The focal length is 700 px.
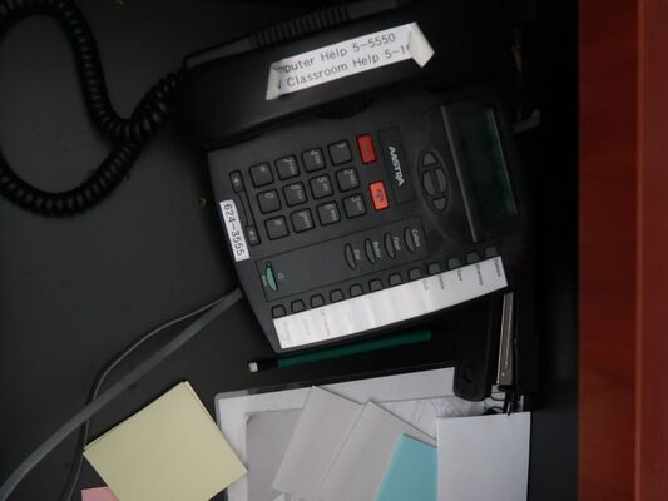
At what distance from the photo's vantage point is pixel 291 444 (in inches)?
26.1

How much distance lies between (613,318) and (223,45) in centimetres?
35

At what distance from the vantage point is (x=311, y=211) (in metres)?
0.58

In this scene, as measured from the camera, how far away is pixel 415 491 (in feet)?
2.19

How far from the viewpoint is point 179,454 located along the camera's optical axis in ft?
2.10

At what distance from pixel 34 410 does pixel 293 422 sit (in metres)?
0.23

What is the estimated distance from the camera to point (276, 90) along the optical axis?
54cm

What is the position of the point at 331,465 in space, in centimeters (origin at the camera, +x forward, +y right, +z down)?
(66, 0, 20)

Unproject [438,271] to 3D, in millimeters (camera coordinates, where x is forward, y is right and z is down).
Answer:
(593, 88, 17)

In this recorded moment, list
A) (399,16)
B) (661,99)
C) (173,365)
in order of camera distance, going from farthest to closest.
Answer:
(173,365) > (399,16) > (661,99)

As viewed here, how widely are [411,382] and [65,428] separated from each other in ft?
1.02

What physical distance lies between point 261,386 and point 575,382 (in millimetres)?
282

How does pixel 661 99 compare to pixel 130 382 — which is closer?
pixel 661 99

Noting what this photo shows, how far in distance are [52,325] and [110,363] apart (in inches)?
2.4

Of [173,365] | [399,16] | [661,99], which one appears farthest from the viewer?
[173,365]

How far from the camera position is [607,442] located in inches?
19.5

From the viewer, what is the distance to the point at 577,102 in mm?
543

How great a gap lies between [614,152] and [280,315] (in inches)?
11.5

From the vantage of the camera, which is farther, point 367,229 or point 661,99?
point 367,229

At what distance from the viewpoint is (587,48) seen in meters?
0.51

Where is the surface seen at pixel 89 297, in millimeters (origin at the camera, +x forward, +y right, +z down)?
(624, -216, 41)

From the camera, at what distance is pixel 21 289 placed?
0.61 m
